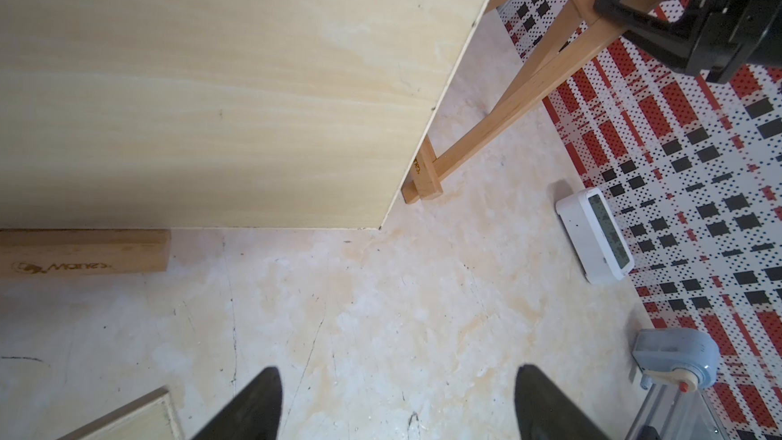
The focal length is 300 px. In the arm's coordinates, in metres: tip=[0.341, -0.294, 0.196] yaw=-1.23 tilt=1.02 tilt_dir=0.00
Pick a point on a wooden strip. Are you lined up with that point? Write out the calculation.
Wooden strip: at (73, 261)
Going straight down, the gripper lands at: (290, 377)
Offset right in the picture: about -0.131 m
Offset up in the picture: about 0.054 m
Picture right, in the arm's axes = (cos(yaw), sin(yaw)) = (cos(-1.23), sin(-1.23)) = (0.334, -0.942)
Picture up, in the arm's axes = (-sin(yaw), cos(yaw)) = (0.942, 0.334)
Move = offset right * picture right + offset up * picture up = -0.131 * (0.334, -0.942) + 0.054 * (0.942, 0.334) = (0.007, 0.141) m
New position = tip + move = (0.341, -0.294) + (0.007, 0.141) = (0.348, -0.153) m
Distance to move = sqrt(0.007^2 + 0.141^2) = 0.141 m
Lined up (within 0.02 m)? 0.141 >= 0.02, so no
